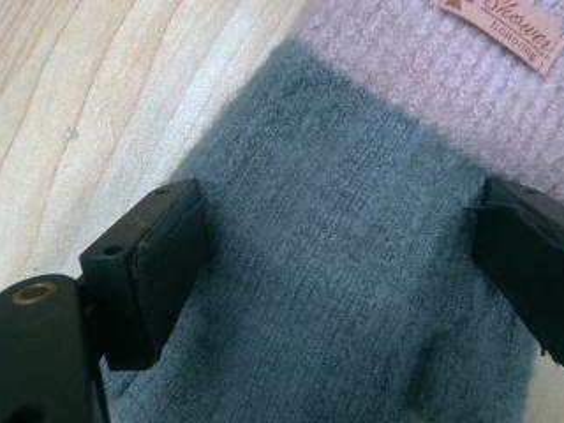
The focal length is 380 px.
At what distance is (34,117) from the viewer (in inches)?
4.82

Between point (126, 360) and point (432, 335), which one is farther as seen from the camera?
point (432, 335)

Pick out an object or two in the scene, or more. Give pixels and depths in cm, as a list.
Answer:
- grey-and-pink knitted glove [365,291]: 9.6 cm

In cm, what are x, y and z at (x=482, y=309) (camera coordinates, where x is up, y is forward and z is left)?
(-2.6, 9.6, -5.2)

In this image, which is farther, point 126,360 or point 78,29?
point 78,29

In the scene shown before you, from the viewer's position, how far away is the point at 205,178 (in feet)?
0.344

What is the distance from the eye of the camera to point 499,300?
9.6cm

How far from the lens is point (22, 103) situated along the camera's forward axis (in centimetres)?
12.3

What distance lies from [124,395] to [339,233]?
6.7 cm

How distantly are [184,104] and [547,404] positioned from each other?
0.137 metres

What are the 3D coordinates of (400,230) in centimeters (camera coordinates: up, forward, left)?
(-0.5, 9.8, -3.1)

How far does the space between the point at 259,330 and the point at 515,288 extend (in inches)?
2.38

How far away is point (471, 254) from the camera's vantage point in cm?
9.7

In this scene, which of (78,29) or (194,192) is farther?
(78,29)

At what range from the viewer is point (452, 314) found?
0.315 ft

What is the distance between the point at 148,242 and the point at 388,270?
2.28 inches

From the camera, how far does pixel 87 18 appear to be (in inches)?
4.96

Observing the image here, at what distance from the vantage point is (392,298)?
0.314ft
